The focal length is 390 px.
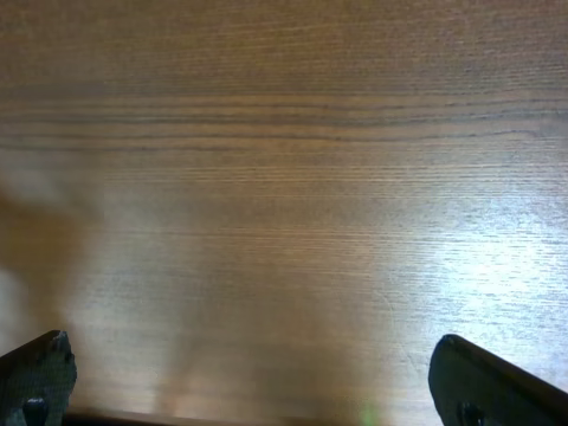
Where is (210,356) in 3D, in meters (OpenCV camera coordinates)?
(-0.070, 0.135, 0.356)

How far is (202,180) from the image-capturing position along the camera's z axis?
277 millimetres

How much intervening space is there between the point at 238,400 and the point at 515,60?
36.0cm

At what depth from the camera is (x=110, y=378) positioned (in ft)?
1.271

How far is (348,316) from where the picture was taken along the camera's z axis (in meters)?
0.318

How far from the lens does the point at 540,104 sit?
0.235 metres

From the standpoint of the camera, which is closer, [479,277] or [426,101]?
[426,101]

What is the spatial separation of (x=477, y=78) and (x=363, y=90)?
0.210ft

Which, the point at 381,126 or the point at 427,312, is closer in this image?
the point at 381,126

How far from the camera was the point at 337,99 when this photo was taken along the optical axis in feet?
0.799

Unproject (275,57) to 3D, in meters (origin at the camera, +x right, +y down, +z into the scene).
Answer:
(-0.006, -0.096, 0.236)

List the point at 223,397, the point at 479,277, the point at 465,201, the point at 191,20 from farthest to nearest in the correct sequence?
the point at 223,397, the point at 479,277, the point at 465,201, the point at 191,20

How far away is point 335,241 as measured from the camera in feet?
0.946

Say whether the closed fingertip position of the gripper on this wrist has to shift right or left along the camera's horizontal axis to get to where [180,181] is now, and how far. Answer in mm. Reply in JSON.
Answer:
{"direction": "left", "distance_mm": 69}

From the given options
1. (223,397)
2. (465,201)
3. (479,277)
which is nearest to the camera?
(465,201)

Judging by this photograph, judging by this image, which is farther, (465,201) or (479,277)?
(479,277)

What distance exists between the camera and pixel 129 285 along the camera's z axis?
12.95 inches

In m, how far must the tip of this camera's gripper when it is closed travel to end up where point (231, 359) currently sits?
0.282

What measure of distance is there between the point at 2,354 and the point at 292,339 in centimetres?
32.3

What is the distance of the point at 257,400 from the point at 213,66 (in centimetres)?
31.0

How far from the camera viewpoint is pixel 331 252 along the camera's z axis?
0.293m

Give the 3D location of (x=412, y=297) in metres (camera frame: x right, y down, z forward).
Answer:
(0.097, 0.065, 0.303)

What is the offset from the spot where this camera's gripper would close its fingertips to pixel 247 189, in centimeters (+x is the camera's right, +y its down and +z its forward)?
(-1.8, -5.1, 18.2)

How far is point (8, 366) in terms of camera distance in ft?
0.223

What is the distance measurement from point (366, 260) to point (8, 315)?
35.3 centimetres

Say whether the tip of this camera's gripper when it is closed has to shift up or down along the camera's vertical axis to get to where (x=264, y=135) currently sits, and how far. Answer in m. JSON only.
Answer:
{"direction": "up", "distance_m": 0.087}

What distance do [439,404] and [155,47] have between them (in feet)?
0.792
